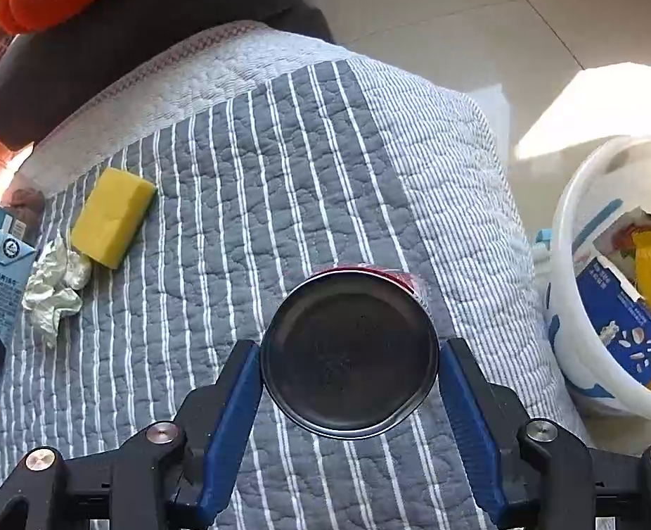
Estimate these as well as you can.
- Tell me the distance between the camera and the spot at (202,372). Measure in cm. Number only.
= 28
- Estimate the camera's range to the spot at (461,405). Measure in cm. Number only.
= 10
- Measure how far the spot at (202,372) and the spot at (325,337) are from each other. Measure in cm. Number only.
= 19
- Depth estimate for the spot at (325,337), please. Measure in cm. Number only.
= 12
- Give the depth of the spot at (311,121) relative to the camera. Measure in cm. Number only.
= 34
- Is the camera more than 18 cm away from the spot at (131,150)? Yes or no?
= Yes.
